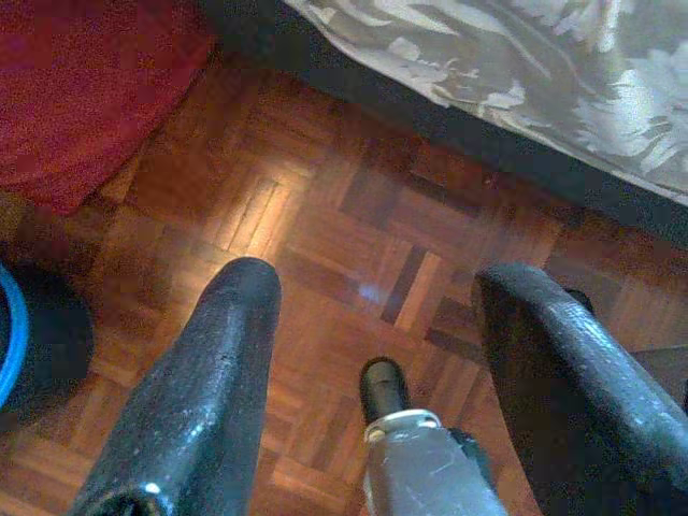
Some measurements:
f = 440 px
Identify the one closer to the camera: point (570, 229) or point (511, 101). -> Point (511, 101), it seems.
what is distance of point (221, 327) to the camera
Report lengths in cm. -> It's roughly 6.8 centimetres from the lens.
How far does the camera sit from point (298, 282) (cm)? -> Estimated at 67.4 centimetres.
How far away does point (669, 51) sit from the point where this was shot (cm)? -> Maybe 31.1 centimetres.
